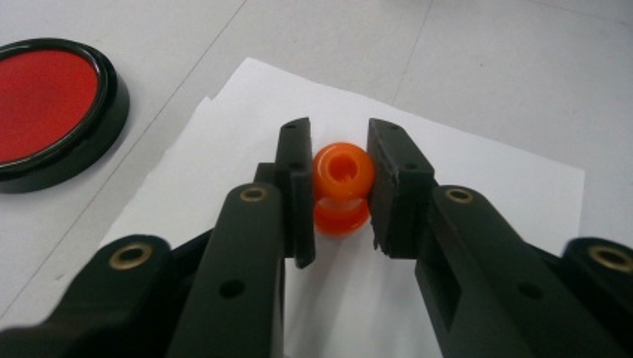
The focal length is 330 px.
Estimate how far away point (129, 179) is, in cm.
12.4
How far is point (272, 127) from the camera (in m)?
0.135
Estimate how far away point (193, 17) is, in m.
0.165
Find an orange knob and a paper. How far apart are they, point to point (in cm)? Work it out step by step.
Orange knob: at (341, 164), depth: about 10.1 cm
Paper: at (357, 316), depth: about 10.3 cm
Gap in the image plane: about 4.9 cm
Depth gap = 10.3 - 10.1 = 0.2 cm
Straight-line distance = sqrt(gap in the image plane^2 + depth gap^2) = sqrt(4.9^2 + 0.2^2) = 4.9 cm
